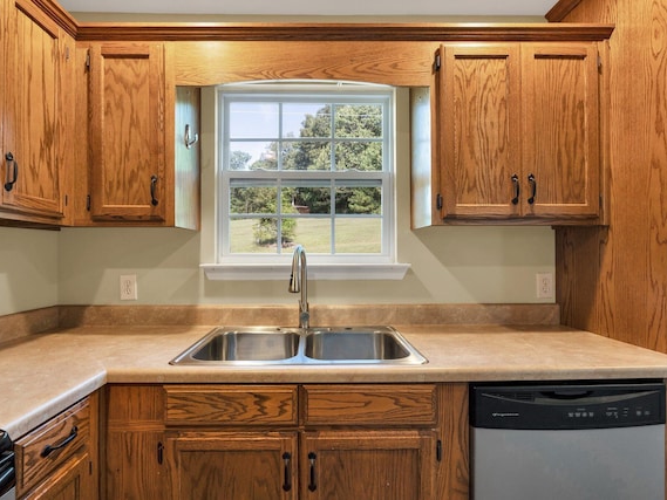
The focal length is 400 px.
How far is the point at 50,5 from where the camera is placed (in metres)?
1.41

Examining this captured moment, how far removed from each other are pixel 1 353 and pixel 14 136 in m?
0.75

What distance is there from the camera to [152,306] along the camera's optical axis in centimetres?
188

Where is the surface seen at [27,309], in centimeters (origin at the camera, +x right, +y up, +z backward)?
(-133, -26, -168)

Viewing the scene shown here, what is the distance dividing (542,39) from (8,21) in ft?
6.36

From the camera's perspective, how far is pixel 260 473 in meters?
1.23

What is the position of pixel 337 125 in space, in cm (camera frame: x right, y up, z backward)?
(2, 65, -209)

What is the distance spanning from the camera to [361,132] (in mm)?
2094

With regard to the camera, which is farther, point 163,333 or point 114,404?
point 163,333

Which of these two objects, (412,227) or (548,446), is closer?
(548,446)

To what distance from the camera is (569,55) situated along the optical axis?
5.46 feet

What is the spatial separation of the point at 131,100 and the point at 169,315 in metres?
0.97

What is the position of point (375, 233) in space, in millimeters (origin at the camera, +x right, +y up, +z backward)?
(217, 85, -2079)

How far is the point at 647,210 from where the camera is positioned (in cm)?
150

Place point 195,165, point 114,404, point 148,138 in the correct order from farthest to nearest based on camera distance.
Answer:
point 195,165 > point 148,138 > point 114,404

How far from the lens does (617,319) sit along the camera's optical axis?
1.64m

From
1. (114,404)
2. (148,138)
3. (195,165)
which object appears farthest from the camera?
(195,165)

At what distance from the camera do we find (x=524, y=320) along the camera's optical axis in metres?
1.97

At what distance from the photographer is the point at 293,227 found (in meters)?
2.06

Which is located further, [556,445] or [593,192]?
[593,192]

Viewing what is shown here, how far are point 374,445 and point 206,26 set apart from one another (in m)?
1.67

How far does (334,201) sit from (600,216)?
116 cm

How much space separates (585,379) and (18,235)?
7.18 feet
